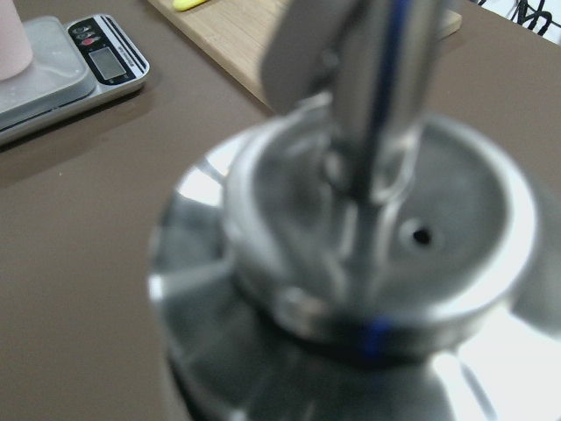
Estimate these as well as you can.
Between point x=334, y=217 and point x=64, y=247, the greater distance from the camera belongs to point x=64, y=247.
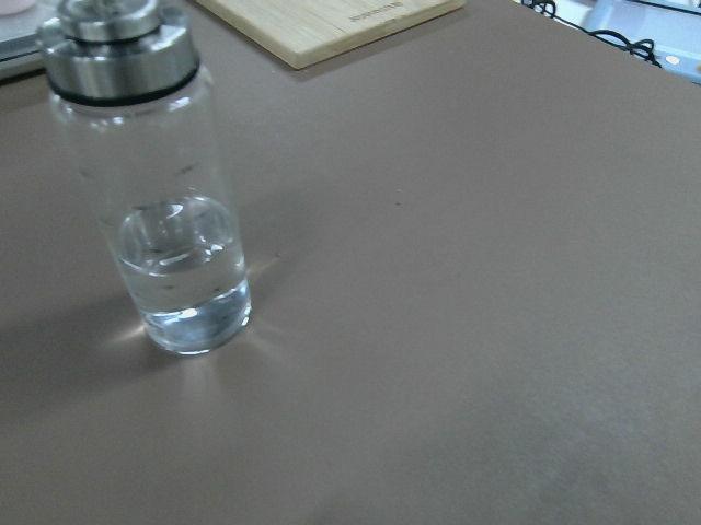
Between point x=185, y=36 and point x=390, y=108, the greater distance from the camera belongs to point x=390, y=108.
